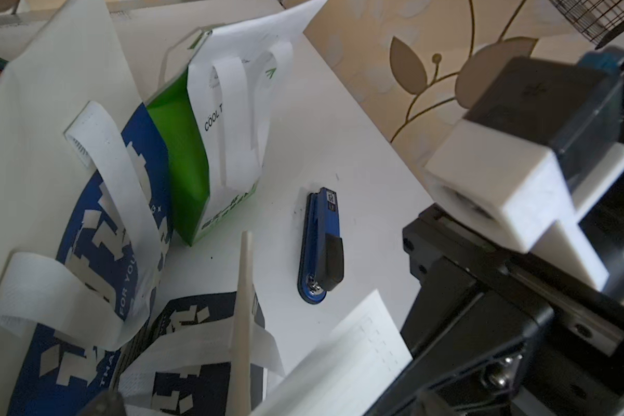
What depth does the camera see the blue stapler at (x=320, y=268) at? 0.434 meters
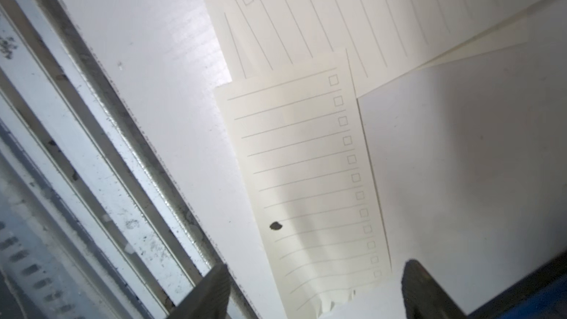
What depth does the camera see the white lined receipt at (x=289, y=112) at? 0.128 meters
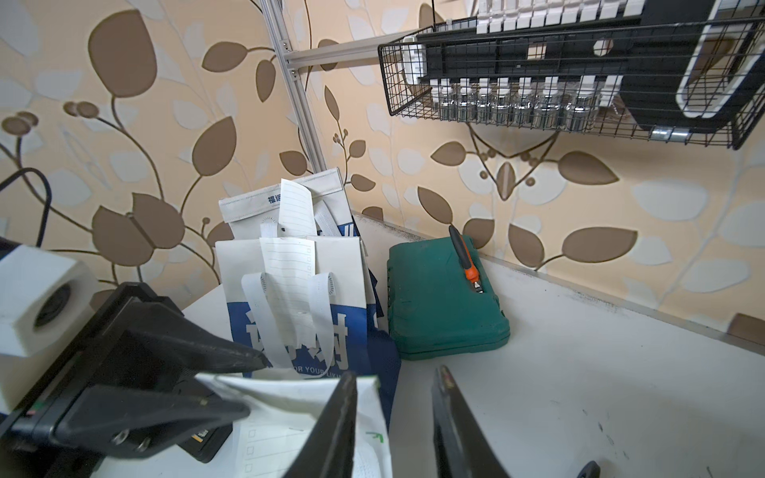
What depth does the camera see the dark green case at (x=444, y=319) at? 0.443 meters
